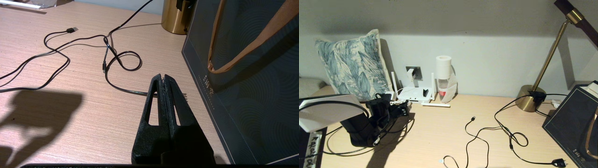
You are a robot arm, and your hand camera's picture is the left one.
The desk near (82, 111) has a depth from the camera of 29 cm.
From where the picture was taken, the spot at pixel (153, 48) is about 43 cm away.
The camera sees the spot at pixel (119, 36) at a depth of 45 cm.
